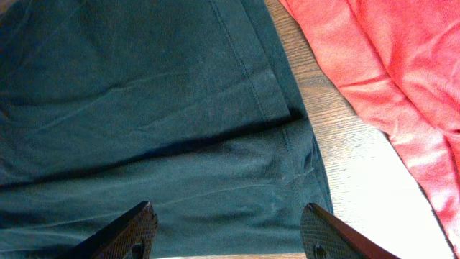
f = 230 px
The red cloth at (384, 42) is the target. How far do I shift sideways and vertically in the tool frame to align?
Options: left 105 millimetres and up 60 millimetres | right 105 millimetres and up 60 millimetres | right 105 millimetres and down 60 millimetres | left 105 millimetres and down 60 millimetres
right 105 millimetres and up 60 millimetres

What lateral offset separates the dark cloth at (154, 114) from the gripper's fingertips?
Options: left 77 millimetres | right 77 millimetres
left 77 millimetres

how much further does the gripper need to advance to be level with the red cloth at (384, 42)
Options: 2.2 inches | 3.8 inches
3.8 inches

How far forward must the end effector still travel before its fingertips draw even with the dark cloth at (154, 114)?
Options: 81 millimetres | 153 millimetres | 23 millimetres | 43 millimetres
153 millimetres

